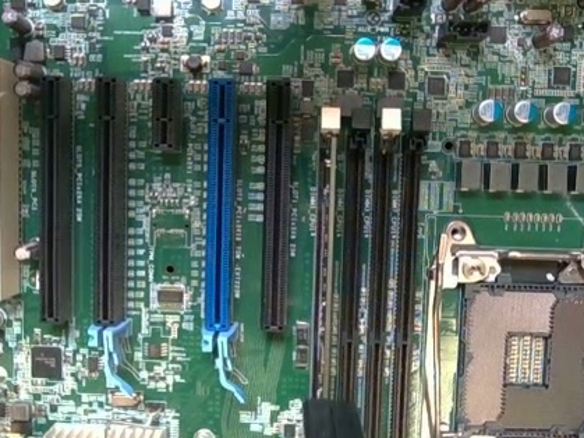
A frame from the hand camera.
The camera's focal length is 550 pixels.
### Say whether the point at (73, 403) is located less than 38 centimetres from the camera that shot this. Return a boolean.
True

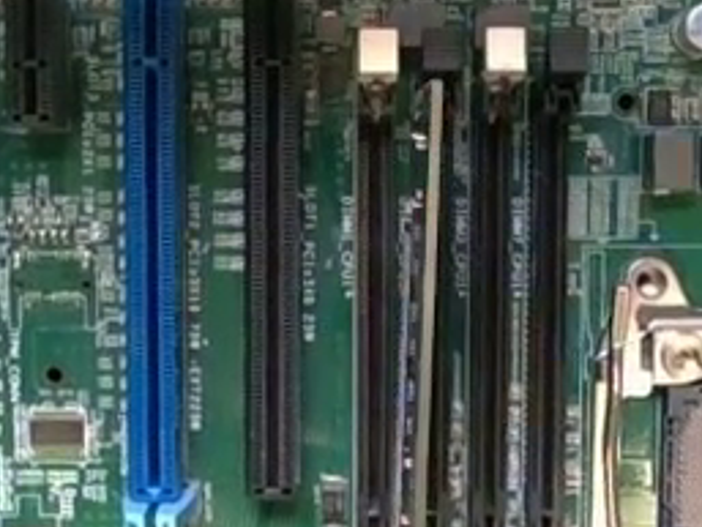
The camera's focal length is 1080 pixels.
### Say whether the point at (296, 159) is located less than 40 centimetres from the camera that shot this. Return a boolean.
True

